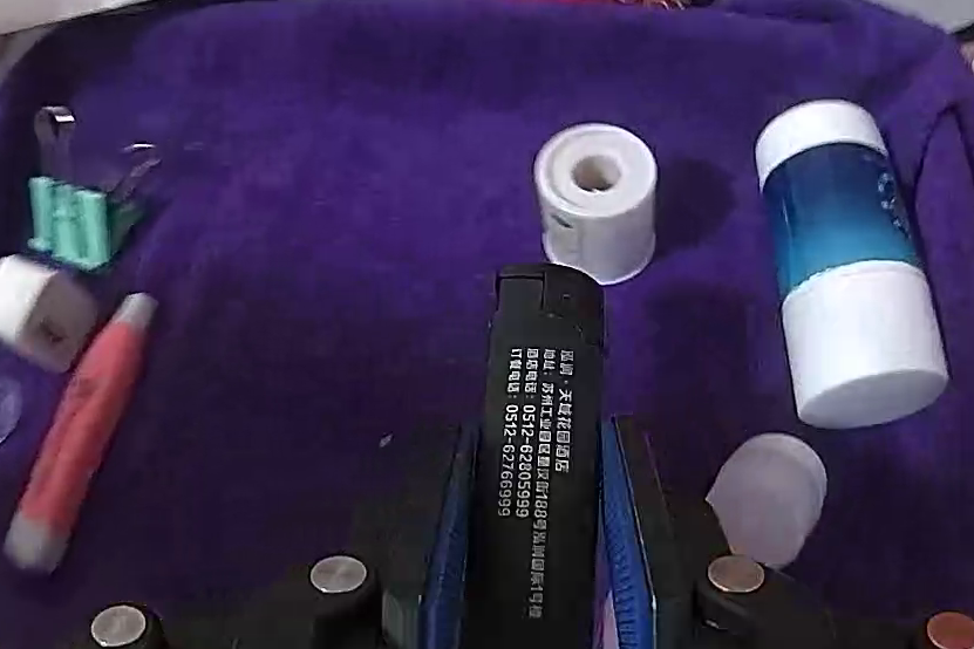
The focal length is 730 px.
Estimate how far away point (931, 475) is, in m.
0.136
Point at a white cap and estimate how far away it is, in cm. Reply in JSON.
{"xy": [863, 336], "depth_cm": 13.7}
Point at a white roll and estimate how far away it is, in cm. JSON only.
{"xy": [596, 172], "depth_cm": 17.6}
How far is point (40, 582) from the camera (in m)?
0.153
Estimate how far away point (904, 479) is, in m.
0.146
